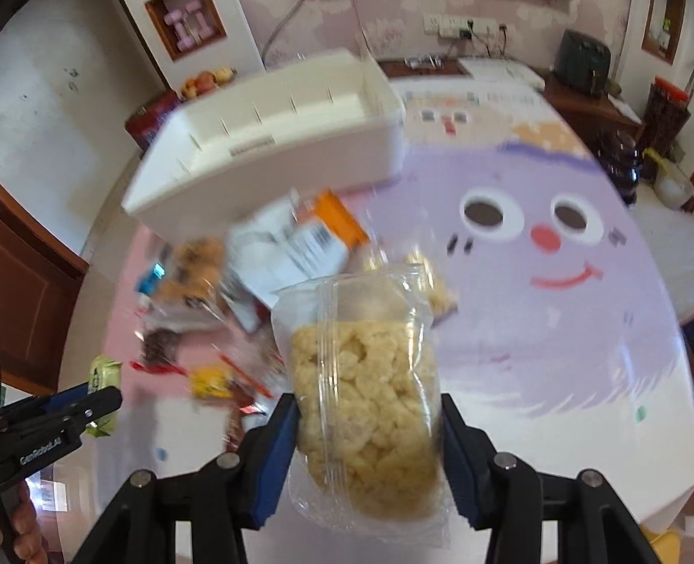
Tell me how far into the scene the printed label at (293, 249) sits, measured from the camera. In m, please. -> 0.187 m
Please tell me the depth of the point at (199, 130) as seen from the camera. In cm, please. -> 42.7 cm
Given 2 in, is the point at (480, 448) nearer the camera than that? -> no
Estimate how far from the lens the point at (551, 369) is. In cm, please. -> 19.2 cm
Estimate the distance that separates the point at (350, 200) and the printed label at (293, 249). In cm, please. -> 14.6 cm
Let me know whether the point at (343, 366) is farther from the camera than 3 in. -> yes
